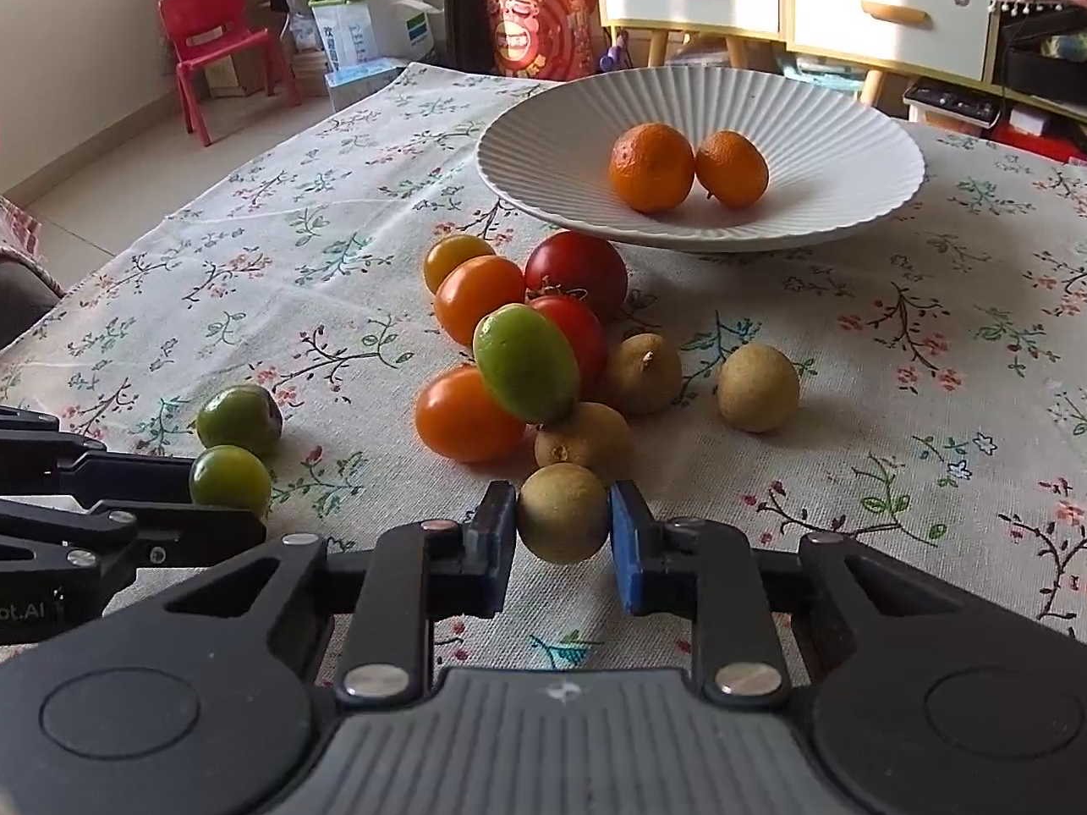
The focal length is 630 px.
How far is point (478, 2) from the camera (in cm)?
131.2
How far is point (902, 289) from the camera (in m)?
0.233
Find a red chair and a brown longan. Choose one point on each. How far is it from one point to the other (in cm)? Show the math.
Red chair: pixel (216, 38), depth ≈ 167.4 cm
Brown longan: pixel (562, 512), depth ≈ 12.8 cm
Gap across the image ≈ 156.1 cm
Depth gap = 167.4 - 12.8 = 154.6 cm
Distance = √(gap across the image² + depth gap²) = √(156.1² + 154.6²) = 219.7 cm
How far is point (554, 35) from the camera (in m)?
1.315
